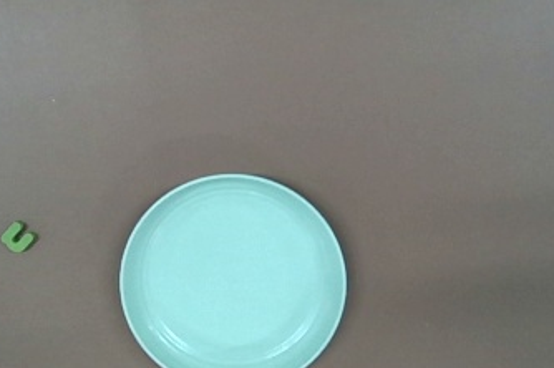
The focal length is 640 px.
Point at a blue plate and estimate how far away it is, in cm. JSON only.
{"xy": [231, 276], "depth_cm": 58.1}
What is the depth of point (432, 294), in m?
0.581
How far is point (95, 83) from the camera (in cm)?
56.5
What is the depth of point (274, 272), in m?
0.579
